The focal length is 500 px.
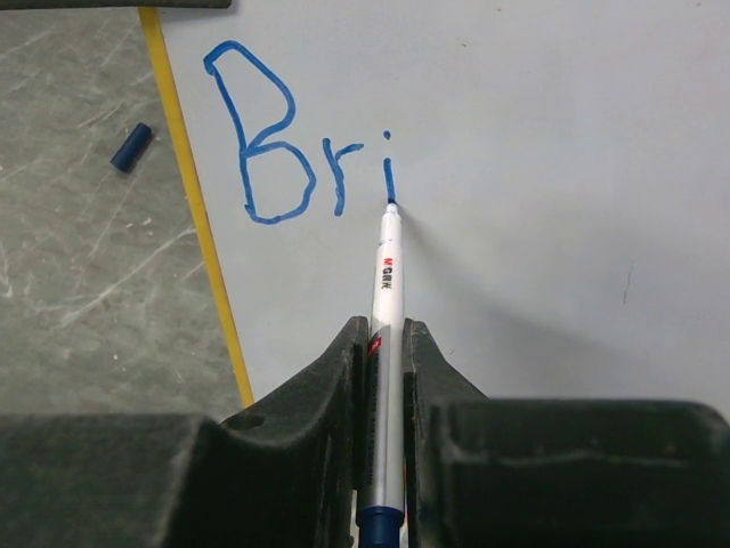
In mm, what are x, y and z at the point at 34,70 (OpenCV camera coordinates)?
(-277, -172, 439)

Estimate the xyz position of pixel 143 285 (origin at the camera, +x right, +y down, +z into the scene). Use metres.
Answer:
(-0.162, 0.009, 0.378)

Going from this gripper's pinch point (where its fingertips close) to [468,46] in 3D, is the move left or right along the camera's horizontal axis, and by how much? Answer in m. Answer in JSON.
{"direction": "right", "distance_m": 0.028}

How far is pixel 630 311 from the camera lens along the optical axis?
232mm

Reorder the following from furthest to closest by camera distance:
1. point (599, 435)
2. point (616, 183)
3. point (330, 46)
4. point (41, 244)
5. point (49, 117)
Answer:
point (49, 117)
point (41, 244)
point (616, 183)
point (330, 46)
point (599, 435)

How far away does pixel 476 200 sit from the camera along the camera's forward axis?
0.204 meters

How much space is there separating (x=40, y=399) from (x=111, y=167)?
17.9 cm

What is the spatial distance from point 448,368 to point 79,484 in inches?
3.10

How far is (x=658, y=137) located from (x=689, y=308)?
3.74 inches

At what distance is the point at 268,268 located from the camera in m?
0.229

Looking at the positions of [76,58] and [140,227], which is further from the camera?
[76,58]

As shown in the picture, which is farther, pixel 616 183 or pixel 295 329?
pixel 295 329

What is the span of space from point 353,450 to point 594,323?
17.7 centimetres

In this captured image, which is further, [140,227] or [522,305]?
[140,227]

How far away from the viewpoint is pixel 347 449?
0.097 metres

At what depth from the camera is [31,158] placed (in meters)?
0.414

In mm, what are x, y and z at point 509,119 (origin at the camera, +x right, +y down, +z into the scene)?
(55, -59, 184)

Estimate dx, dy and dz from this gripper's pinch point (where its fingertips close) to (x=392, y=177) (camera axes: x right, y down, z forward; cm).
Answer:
(0.4, -5.7, 5.1)

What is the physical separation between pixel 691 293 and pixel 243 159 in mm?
214

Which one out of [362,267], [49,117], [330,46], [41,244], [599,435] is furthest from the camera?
[49,117]

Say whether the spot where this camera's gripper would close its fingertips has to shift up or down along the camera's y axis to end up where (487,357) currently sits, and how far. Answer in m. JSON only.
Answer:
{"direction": "down", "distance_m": 0.025}

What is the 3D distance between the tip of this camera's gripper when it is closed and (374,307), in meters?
0.010

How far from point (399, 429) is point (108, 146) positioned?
0.392 metres

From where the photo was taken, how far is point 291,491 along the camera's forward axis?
5.7 cm

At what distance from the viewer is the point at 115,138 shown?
1.365ft

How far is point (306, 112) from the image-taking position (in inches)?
7.41

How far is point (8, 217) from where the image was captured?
0.399 m
